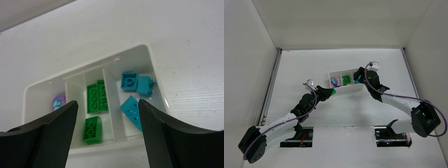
Could you estimate how far the green legos located at (95, 105) is from the camera?
Options: 30.0 cm | 211.2 cm | 110.2 cm | 57.5 cm
30.0 cm
What distance separates the spot at (101, 156) from the camera?
Options: 18.6 cm | 28.0 cm
28.0 cm
distance from camera to the spot at (97, 70)?
Options: 151.4 cm | 25.7 cm | 46.4 cm | 83.8 cm
25.7 cm
Say how far the spot at (52, 133) is from the green legos located at (95, 105).
Options: 35.1 cm | 12.7 cm | 21.1 cm | 58.3 cm
21.1 cm
Nearer to camera: the spot at (45, 68), or the spot at (52, 133)?
Options: the spot at (52, 133) | the spot at (45, 68)
the spot at (52, 133)
